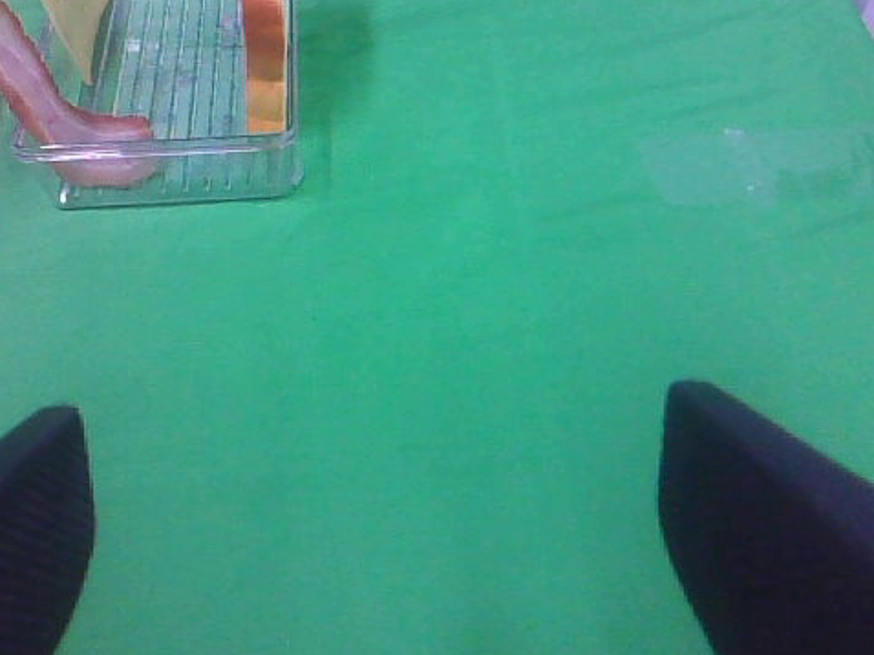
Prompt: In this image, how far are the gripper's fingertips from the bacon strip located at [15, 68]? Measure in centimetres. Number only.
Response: 36.3

